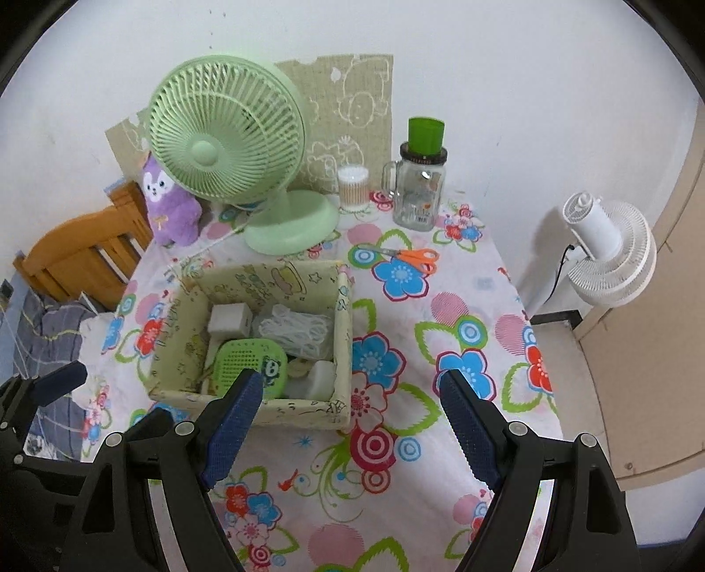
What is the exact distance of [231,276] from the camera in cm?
28.7

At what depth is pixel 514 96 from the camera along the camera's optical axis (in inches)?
13.36

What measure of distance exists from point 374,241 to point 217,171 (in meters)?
0.264

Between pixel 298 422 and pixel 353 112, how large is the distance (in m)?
0.481

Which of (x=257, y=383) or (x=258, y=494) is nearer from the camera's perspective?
(x=257, y=383)

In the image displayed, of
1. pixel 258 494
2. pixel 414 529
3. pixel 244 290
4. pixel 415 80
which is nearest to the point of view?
pixel 414 529

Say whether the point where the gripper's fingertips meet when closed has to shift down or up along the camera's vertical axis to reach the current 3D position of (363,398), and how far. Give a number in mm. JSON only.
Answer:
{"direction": "down", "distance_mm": 73}

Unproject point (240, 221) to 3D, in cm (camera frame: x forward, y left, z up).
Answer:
(49.7, 22.1, 15.9)

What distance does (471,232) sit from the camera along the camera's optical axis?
0.440m

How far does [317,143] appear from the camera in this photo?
446 millimetres

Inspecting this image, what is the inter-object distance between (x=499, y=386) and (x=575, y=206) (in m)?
0.469

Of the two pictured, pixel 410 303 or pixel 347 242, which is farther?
pixel 347 242

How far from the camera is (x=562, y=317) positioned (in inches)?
42.72

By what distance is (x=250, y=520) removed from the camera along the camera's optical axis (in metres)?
0.207

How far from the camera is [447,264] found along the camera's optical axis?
1.306 ft

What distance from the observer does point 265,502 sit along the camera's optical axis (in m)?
0.221

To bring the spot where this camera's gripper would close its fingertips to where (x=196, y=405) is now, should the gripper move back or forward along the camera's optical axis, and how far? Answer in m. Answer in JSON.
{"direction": "forward", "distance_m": 0.067}

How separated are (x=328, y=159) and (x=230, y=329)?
14.64 inches

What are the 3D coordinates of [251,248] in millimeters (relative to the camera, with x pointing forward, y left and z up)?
(446, 173, 92)

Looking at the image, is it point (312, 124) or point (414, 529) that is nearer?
point (414, 529)

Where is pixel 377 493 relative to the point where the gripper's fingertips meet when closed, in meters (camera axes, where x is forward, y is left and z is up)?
(0.097, -0.026, -0.161)

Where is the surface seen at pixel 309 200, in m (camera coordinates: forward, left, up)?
(0.477, 0.076, 0.188)

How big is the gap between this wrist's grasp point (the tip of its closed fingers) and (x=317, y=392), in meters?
0.129

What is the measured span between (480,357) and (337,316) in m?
0.194

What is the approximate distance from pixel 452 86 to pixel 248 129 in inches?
14.84

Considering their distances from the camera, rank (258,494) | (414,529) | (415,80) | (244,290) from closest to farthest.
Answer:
(414,529) < (258,494) < (244,290) < (415,80)

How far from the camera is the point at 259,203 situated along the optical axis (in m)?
0.493
